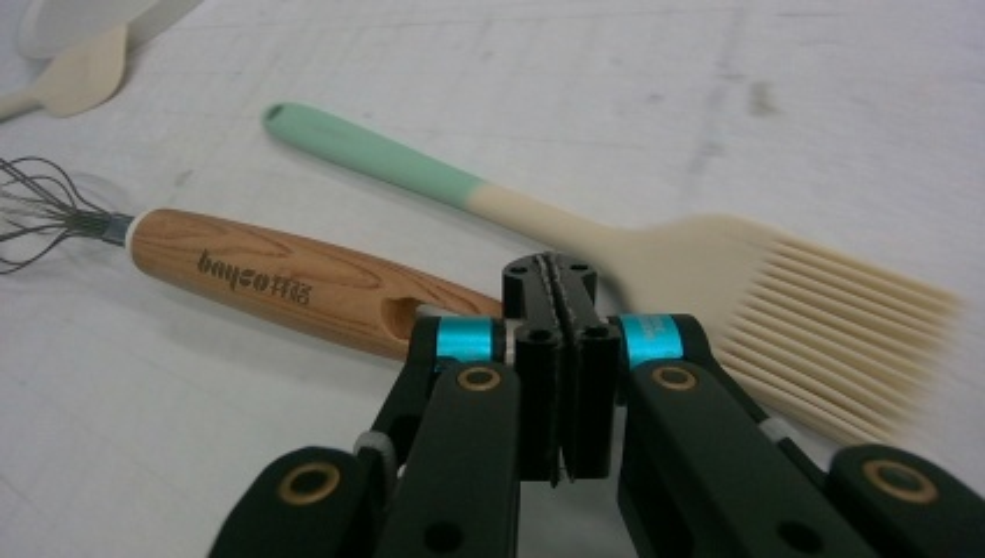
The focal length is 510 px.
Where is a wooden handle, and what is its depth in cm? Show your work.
Position in the image: (338, 294)
Edges: (298, 328), (324, 244)
Apparent size = √((324 − 298)² + (328 − 244)²) = 88 px
Physical size ≈ 2.2 cm
Distance from the camera = focal length × physical size / apparent size = 510 × 2.2 / 88 = 12.8 cm
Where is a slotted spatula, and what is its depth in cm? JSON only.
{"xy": [825, 328], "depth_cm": 8.7}
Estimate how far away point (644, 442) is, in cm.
6.5
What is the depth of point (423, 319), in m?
0.089
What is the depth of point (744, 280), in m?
0.096
